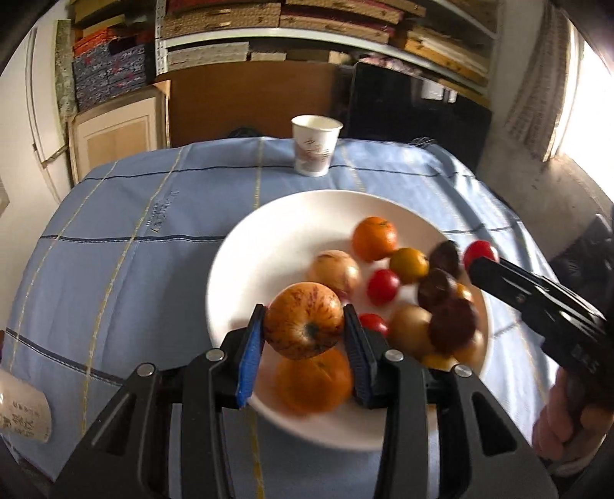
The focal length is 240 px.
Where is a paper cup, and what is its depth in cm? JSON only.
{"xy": [316, 146], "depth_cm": 31.1}
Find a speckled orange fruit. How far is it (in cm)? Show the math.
Location: (303, 321)
Edge pixels: (263, 320), (343, 320)
Size in the image = 343 - 263 = 80 px
Real size: about 3.7 cm
Depth = focal length * real size / size in the image = 240 * 3.7 / 80 = 11.1 cm
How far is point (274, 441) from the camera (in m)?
0.12
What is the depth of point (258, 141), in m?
0.41
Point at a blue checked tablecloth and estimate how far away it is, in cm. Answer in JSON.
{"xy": [127, 246], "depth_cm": 22.3}
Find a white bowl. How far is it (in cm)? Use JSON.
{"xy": [269, 246], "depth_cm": 22.3}
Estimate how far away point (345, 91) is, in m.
0.93
